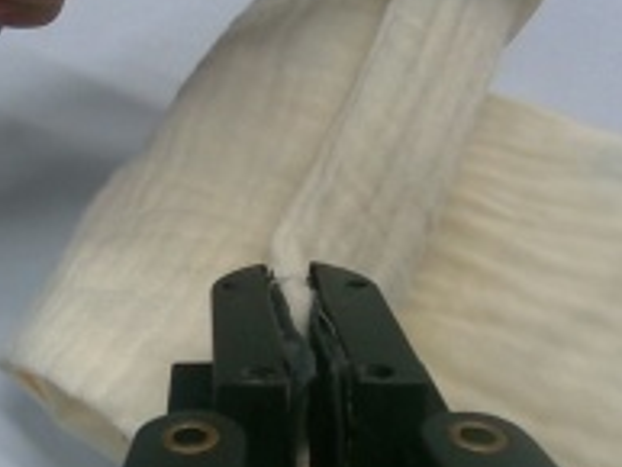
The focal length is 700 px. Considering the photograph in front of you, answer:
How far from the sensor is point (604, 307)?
6.66 inches

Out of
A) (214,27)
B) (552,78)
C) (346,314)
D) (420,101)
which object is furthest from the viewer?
(214,27)

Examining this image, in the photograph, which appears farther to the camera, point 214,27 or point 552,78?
point 214,27

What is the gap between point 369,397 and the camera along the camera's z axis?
0.245ft

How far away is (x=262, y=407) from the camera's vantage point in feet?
0.247

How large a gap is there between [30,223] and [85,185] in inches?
0.81

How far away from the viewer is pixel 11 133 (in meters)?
0.227

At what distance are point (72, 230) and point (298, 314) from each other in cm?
12.0

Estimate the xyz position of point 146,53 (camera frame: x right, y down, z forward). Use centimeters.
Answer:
(-6.0, -6.4, 25.0)

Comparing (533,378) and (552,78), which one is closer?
(533,378)

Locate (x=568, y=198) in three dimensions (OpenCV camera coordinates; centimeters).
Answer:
(6.6, -0.9, 19.2)

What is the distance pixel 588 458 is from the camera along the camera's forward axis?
14.7 cm

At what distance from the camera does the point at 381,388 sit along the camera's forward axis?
0.075 m

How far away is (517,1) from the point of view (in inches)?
6.30

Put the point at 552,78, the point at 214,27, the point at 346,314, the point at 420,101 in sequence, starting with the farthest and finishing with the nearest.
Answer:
the point at 214,27, the point at 552,78, the point at 420,101, the point at 346,314

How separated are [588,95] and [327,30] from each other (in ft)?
0.310

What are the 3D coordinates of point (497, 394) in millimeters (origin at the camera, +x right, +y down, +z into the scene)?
(40, 35, 155)

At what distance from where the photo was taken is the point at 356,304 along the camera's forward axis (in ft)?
0.308

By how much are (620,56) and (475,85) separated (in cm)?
10.2

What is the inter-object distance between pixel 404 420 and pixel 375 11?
4.39 inches

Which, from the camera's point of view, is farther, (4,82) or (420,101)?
(4,82)

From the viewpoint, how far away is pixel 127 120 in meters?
0.228

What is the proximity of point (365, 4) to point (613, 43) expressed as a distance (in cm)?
10.8
